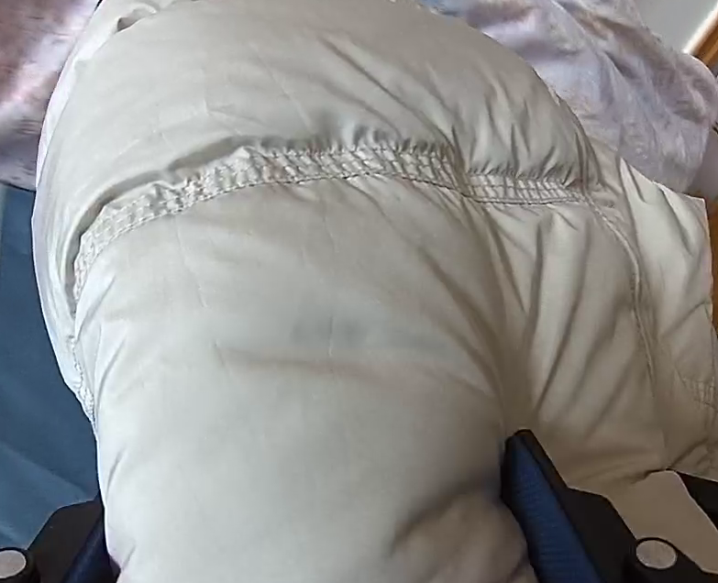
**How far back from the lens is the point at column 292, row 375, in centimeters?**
9.4 cm

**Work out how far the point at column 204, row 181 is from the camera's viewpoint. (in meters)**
0.110 m

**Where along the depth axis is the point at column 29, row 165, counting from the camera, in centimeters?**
29.0 cm

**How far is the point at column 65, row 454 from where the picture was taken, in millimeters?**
211 mm

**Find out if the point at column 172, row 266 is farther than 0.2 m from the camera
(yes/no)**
No

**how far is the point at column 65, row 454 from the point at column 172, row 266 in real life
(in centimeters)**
16.1 cm

